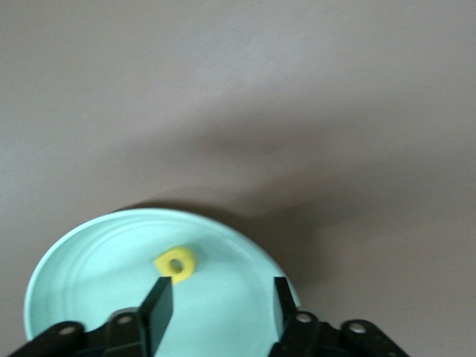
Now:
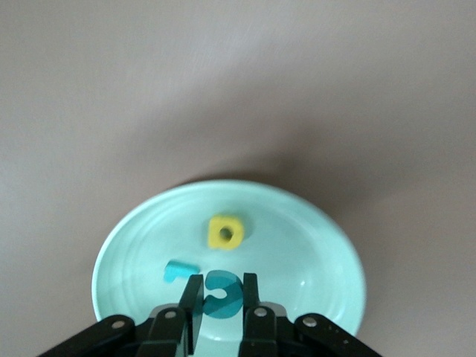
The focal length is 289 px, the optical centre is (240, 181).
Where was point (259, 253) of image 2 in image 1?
[206, 290]
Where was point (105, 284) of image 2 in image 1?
[43, 291]
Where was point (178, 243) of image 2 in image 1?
[126, 264]
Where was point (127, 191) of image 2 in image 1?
[87, 201]
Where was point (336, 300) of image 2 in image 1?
hidden
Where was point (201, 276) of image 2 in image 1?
on the gripper
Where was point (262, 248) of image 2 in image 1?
[209, 286]
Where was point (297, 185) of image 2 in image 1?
[256, 230]
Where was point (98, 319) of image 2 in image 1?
[26, 327]
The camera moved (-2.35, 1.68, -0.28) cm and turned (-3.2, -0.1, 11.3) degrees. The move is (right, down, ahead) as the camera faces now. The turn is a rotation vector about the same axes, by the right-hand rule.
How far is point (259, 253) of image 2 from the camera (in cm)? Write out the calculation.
Same point in image 1: (206, 290)
Lens distortion: small
With the camera's turn undone = (206, 290) rotated by (3.2, 0.1, -11.3) degrees = (227, 276)
Parallax in x = 227 - 259 = -32 px
Pixels from centre = 227 - 240 = -13 px
Depth = (focal length * move right - pixels from centre * move ahead) / parallax = (289 * (-2.35) - (-13) * (-0.28)) / (-32) = (-679.15 - 3.64) / (-32) = -682.79 / (-32) = 21.3 cm
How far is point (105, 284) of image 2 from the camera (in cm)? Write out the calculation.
Same point in image 1: (43, 291)
Lens distortion: small
With the camera's turn undone = (43, 291) rotated by (3.2, 0.1, -11.3) degrees = (71, 308)
Parallax in x = 71 - 105 = -34 px
Pixels from centre = 71 - 240 = -169 px
Depth = (focal length * move right - pixels from centre * move ahead) / parallax = (289 * (-2.35) - (-169) * (-0.28)) / (-34) = (-679.15 - 47.32) / (-34) = -726.47 / (-34) = 21.4 cm
